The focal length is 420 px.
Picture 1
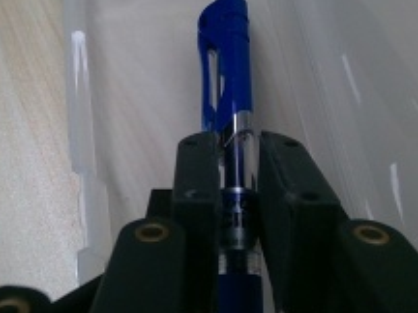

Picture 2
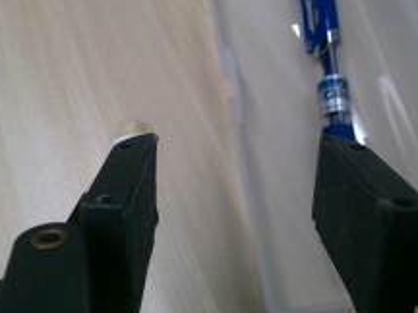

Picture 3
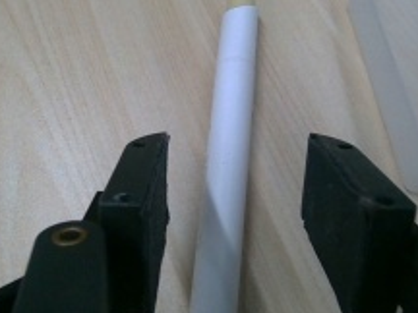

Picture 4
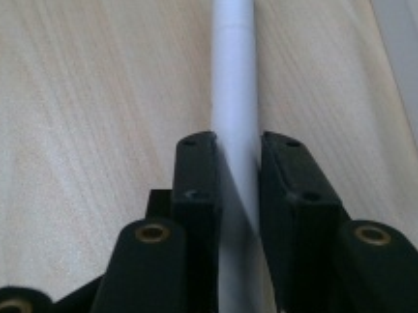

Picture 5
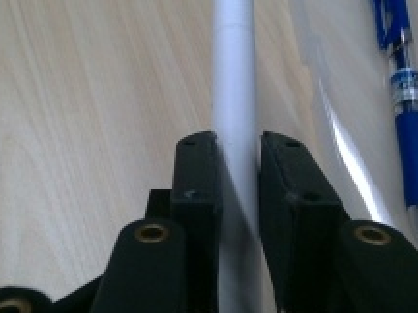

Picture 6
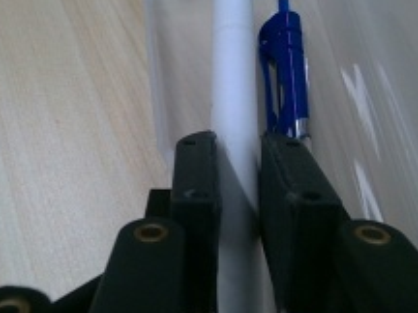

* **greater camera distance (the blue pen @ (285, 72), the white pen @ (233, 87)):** blue pen
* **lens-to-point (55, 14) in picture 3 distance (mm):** 161
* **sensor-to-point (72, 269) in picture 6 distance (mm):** 136
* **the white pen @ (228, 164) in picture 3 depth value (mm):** 125
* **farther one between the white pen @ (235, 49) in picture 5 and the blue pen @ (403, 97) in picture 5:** blue pen
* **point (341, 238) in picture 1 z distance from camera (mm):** 66
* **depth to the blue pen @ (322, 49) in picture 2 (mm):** 166
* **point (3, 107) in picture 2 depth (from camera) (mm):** 177
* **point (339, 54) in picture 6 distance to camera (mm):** 159
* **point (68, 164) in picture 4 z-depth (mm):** 124
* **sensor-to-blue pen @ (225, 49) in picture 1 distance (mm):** 106
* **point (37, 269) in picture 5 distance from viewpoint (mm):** 154
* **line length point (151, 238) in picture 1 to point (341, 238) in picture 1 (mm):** 29
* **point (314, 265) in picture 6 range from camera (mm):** 70
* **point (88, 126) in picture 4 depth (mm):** 129
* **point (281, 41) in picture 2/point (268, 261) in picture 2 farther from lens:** point (281, 41) in picture 2
